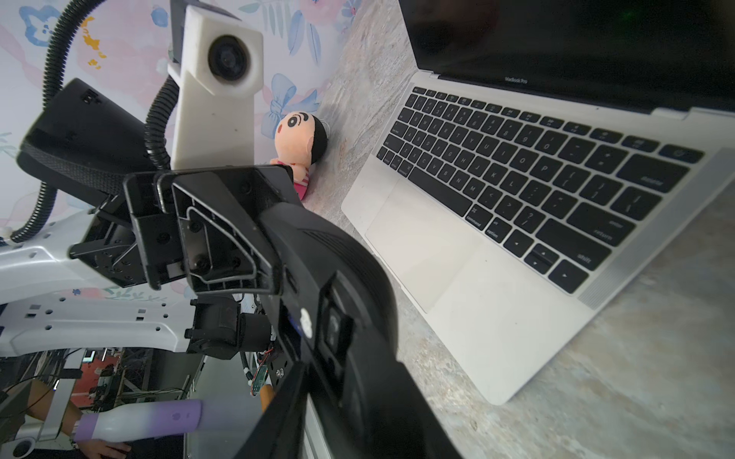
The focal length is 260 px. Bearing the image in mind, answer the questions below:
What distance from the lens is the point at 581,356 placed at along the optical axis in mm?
170

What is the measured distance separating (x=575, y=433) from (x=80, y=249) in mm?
399

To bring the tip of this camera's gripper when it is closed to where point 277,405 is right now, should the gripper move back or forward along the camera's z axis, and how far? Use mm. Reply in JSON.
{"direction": "back", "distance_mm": 31}

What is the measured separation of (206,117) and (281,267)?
4.02 inches

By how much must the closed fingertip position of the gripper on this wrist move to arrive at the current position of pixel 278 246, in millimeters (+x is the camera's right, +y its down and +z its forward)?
(-32, -44, 14)

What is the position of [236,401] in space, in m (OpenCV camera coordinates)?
(-0.241, 0.334, 0.537)

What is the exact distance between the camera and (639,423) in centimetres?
14.6

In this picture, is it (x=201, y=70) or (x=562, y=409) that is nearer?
(x=201, y=70)

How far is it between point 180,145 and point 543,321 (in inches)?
10.47

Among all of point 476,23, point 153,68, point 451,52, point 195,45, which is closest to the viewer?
point 195,45

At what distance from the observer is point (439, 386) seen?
236mm

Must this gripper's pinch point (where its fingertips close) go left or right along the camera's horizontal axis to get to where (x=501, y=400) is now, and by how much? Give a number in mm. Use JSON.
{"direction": "right", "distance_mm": 114}

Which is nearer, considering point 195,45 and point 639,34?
point 195,45

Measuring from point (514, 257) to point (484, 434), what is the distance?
0.429ft

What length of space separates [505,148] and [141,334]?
494mm

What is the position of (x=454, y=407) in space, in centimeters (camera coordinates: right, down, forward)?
(8.9, 14.3, 22.1)

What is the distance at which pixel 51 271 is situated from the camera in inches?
9.13

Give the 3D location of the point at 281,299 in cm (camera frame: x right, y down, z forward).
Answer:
(-3.2, 3.0, 11.7)

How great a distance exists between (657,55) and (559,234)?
11.1cm

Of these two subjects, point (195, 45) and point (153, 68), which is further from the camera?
point (153, 68)

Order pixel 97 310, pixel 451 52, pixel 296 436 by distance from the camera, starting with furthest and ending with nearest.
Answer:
pixel 97 310, pixel 451 52, pixel 296 436

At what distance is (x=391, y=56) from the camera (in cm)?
44.0

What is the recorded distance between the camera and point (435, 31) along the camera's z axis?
0.277 meters

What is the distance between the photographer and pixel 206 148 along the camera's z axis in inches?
6.28

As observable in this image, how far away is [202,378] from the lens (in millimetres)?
741

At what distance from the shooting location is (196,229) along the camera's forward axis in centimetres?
14.3

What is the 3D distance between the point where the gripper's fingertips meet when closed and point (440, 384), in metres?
0.181
